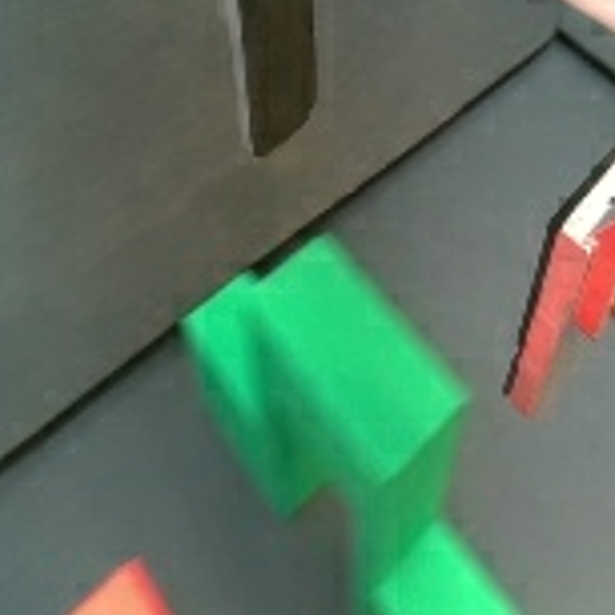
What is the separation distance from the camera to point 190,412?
28.7 cm

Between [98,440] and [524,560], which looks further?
[98,440]

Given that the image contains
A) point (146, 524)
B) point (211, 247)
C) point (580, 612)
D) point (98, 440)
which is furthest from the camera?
point (211, 247)

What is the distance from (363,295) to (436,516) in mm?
65

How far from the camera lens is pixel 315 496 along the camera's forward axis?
0.264 m

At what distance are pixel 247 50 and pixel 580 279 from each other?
0.093 metres

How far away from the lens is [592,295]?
113 mm

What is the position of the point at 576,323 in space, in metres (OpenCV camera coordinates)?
(0.052, 0.002, 0.118)

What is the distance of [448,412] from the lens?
0.542 feet

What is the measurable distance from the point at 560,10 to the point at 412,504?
0.335m

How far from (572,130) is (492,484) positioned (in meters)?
0.194

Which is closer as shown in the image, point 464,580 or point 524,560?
point 464,580

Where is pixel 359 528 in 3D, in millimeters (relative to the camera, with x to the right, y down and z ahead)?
(16, 49, 184)

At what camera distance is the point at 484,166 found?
36.0 cm

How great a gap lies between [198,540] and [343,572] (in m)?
0.060

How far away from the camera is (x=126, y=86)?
28.6 cm

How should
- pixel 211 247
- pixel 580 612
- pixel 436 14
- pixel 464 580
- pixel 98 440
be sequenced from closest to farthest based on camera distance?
pixel 464 580
pixel 580 612
pixel 98 440
pixel 211 247
pixel 436 14

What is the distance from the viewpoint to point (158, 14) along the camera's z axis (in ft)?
0.954

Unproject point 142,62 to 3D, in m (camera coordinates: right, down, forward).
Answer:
(-0.072, -0.081, 0.289)

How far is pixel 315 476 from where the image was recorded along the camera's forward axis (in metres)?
0.256

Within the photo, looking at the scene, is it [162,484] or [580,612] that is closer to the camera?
[580,612]

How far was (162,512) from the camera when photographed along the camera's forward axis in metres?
0.263

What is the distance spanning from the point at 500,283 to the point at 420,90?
0.322 feet
